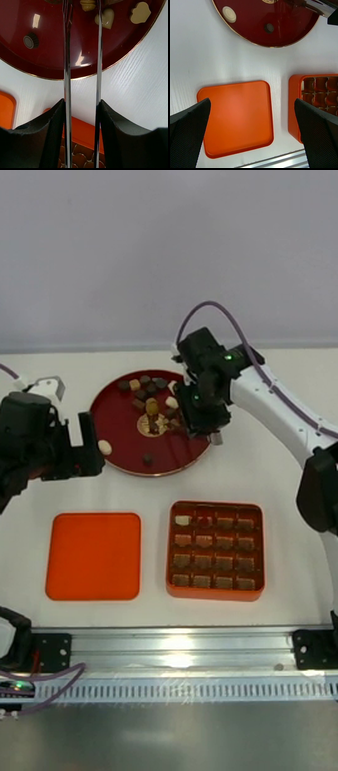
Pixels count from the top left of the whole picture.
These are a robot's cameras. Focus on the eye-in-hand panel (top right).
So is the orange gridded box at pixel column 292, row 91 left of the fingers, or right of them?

right

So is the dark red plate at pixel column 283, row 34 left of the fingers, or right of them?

right

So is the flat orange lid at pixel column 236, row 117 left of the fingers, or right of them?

left

